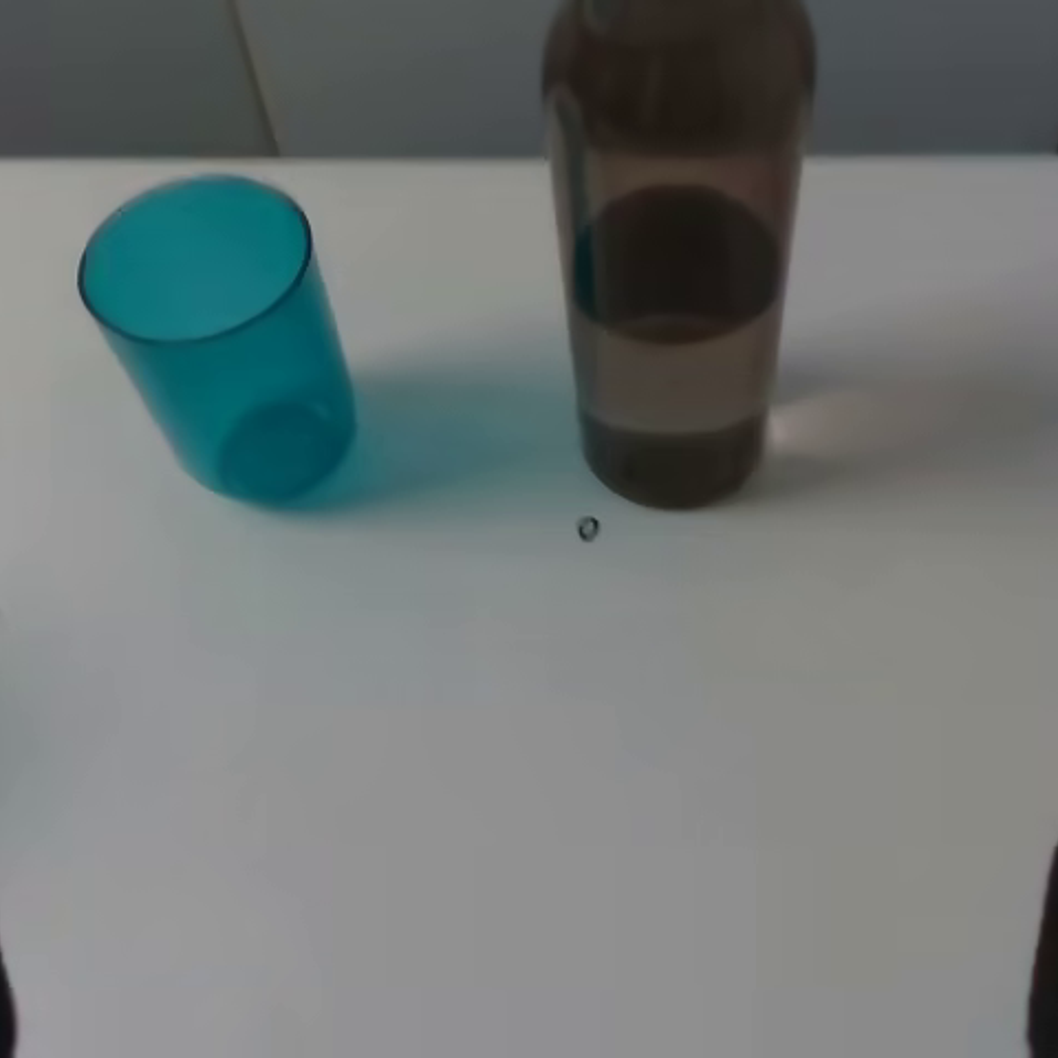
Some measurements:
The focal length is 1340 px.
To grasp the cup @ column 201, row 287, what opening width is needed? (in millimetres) It's about 65 millimetres across.
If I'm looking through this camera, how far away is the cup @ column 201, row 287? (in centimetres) Maybe 43.7 centimetres.
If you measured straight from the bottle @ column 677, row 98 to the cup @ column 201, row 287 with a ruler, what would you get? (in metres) Straight line: 0.194 metres.
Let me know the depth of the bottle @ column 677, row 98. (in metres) Around 0.298 metres.
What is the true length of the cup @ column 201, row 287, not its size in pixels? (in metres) It comes to about 0.108 metres.
